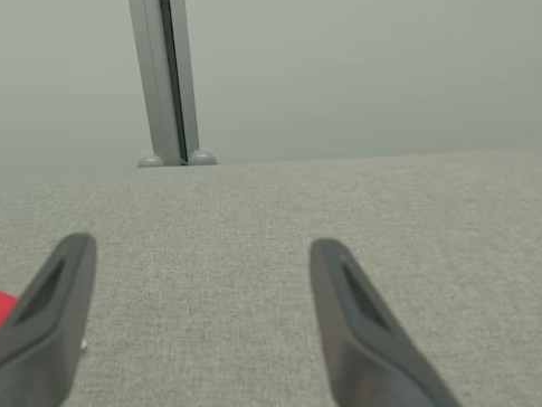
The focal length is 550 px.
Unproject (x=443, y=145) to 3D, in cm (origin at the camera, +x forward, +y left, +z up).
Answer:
(72.5, -21.7, 7.4)

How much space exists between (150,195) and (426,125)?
442 mm

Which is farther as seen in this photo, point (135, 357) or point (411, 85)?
point (411, 85)

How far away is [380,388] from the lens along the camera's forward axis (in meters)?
0.076

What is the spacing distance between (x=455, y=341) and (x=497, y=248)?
0.083 m

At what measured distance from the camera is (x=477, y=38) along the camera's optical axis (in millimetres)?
660

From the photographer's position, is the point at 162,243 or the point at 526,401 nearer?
the point at 526,401

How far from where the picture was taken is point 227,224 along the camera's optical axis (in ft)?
1.107

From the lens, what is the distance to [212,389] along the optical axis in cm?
22.3

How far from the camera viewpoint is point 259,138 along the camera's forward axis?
0.723 meters

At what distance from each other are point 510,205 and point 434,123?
1.240ft

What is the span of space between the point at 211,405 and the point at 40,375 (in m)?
0.153

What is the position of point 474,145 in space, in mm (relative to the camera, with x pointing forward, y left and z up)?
(726, -256, 73)

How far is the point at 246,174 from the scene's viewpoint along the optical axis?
0.411 m

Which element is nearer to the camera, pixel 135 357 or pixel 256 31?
pixel 135 357

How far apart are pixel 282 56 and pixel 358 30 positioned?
0.301 ft

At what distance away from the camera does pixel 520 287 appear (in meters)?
0.279

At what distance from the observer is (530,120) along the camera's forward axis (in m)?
0.710

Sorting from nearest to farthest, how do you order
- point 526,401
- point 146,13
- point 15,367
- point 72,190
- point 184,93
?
point 15,367, point 526,401, point 72,190, point 146,13, point 184,93

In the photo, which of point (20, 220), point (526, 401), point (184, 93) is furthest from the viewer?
point (184, 93)

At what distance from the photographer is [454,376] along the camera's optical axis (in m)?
0.230

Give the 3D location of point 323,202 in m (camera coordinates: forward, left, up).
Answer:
(0.361, -0.033, 0.001)

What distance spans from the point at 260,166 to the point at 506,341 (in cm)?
23.4
